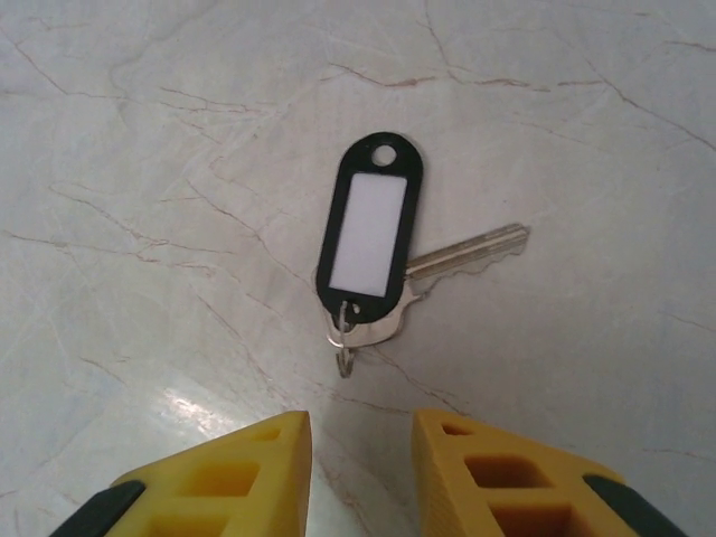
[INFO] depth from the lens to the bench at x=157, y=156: 13.0 cm
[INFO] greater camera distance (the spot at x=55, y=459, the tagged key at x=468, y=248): The spot at x=55, y=459
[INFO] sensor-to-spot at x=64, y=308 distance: 13.3 cm
